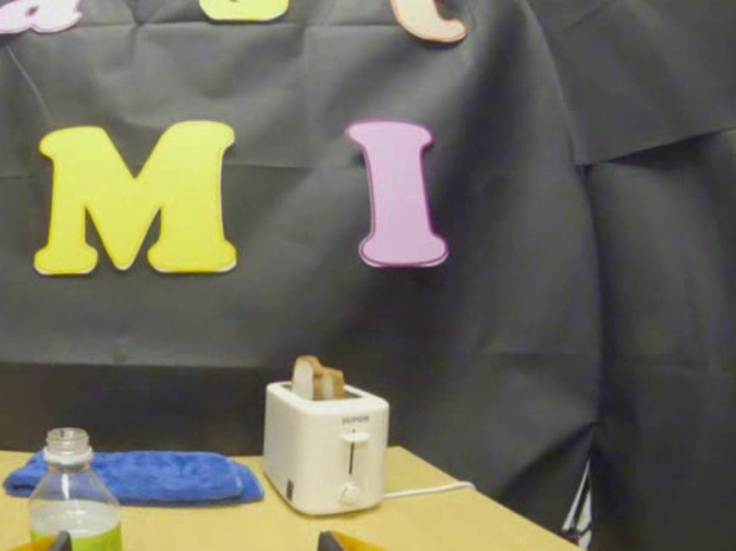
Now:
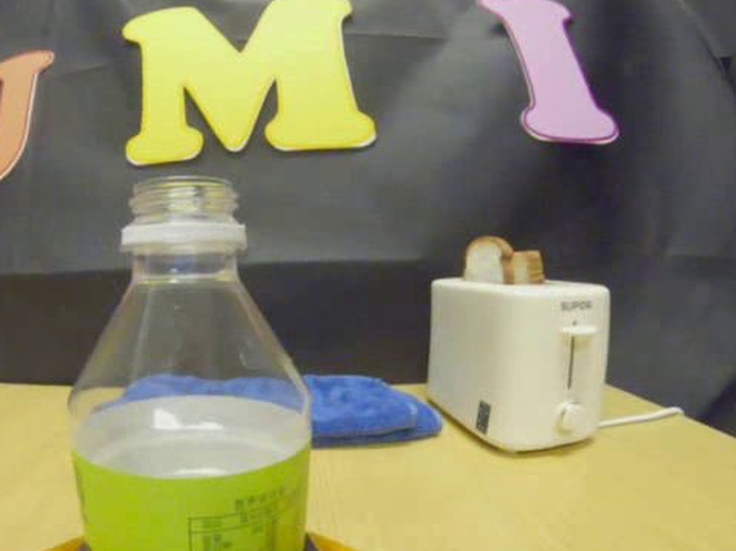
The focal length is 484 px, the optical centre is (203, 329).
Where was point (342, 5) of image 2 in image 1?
[226, 135]
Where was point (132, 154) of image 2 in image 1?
[40, 264]
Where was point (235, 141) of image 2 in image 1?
[124, 261]
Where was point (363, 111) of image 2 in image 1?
[229, 240]
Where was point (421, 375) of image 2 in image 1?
[259, 451]
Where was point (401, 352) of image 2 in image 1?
[252, 430]
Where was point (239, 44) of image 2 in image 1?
[134, 170]
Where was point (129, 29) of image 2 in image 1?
[45, 144]
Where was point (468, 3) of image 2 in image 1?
[338, 132]
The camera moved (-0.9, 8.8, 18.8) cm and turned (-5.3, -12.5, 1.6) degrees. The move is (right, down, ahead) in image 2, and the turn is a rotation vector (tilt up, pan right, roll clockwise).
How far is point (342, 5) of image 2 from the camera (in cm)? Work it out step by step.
In image 1: (226, 135)
Lens distortion: too large to triangulate
Estimated depth ≈ 56.9 cm
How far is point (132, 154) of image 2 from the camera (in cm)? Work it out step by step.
In image 1: (40, 264)
Lens distortion: too large to triangulate
Estimated depth ≈ 67.3 cm
